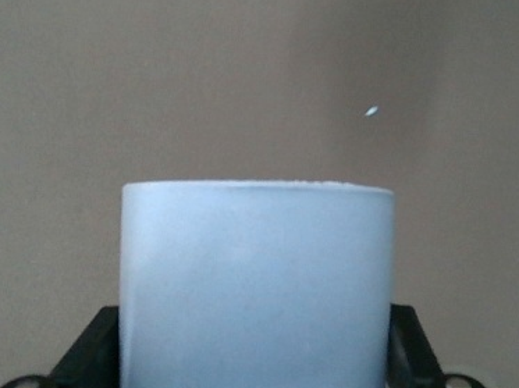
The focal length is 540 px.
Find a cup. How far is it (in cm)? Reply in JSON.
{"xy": [258, 281], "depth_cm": 11.2}
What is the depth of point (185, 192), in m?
0.11
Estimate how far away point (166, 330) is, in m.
0.12
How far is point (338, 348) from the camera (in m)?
0.12
